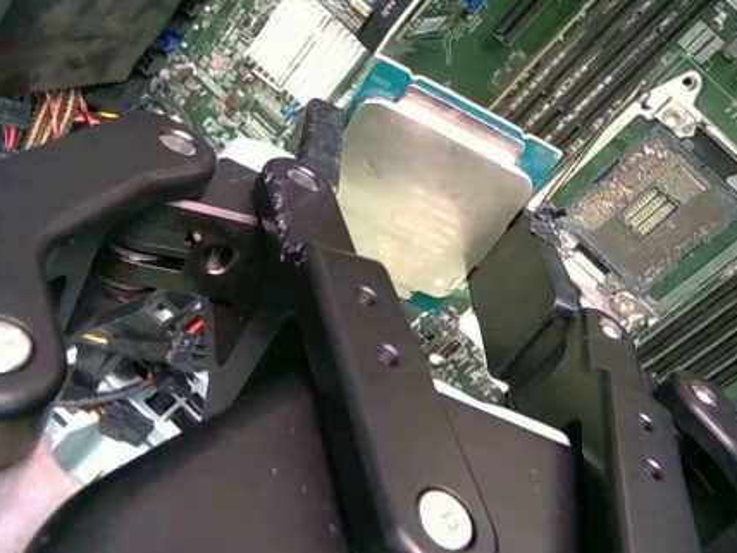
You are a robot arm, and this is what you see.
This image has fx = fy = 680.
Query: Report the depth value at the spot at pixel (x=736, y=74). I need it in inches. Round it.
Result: 10 inches
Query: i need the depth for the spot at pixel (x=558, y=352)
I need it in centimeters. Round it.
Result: 12 centimeters
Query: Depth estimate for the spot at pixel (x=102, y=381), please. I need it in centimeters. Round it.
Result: 32 centimeters
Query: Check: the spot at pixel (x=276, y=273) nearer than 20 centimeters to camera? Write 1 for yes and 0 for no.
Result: 1
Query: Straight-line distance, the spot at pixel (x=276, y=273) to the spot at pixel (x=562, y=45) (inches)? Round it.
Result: 9 inches
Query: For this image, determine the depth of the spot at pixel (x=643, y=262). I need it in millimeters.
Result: 295 millimeters
